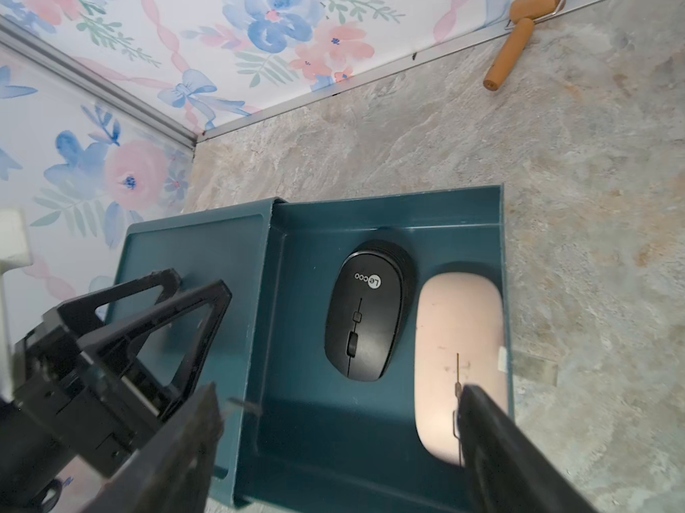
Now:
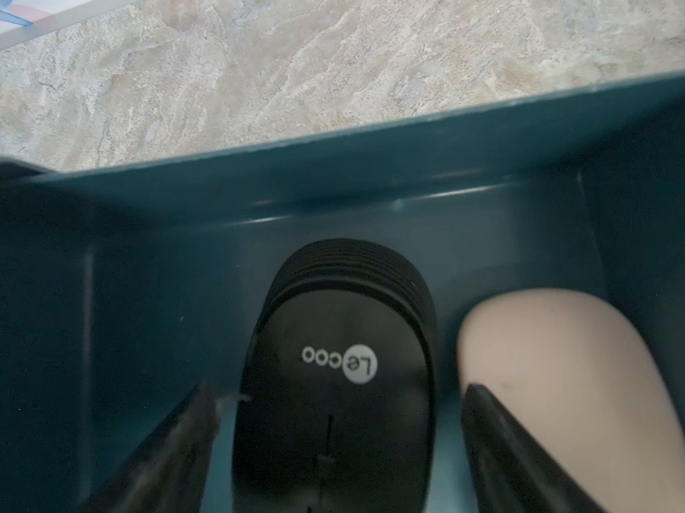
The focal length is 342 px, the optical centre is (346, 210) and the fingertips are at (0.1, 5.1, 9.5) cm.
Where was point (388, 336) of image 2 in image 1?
[386, 273]
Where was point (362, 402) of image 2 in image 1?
[373, 295]
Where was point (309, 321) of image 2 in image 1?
[358, 264]
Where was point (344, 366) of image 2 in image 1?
[368, 281]
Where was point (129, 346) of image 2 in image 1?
[292, 279]
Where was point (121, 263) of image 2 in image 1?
[292, 245]
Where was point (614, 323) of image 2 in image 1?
[487, 288]
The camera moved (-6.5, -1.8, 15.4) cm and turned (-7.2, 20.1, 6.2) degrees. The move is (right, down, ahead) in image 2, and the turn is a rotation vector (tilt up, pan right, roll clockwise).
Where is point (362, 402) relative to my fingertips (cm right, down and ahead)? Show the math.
In image 1: (373, 295)
Lens distortion: small
Without the rotation = (373, 295) rotated by (7.2, -20.1, -6.2) degrees = (258, 255)
Shift in y = 255 - 402 = -147 px
Pixels from centre = 255 - 210 = 45 px
Depth = (focal length × move down - pixels from centre × move ahead) / shift = (342 × (-1.8) - 45 × 15.4) / (-147) = (-615.6 - 693) / (-147) = -1308.6 / (-147) = 8.9 cm
Right of the camera ≈ 0.4 cm
Down from the camera ≈ 4.7 cm
Offset = (right, down, depth) - fingertips = (0.4, 4.7, 8.9) - (0.1, 5.1, 9.5) = (0.3, -0.4, -0.6) cm
Between the fingers? yes
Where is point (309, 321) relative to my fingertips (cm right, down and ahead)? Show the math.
In image 1: (358, 264)
Lens distortion: small
Without the rotation = (358, 264) rotated by (7.2, -20.1, -6.2) degrees = (239, 227)
Shift in y = 227 - 321 = -94 px
Pixels from centre = 227 - 210 = 17 px
Depth = (focal length × move down - pixels from centre × move ahead) / shift = (342 × (-1.8) - 17 × 15.4) / (-94) = (-615.6 - 261.8) / (-94) = -877.4 / (-94) = 9.3 cm
Right of the camera ≈ -1.0 cm
Down from the camera ≈ 2.8 cm
Offset = (right, down, depth) - fingertips = (-1.0, 2.8, 9.3) - (0.1, 5.1, 9.5) = (-1.1, -2.3, -0.2) cm
Between the fingers? no
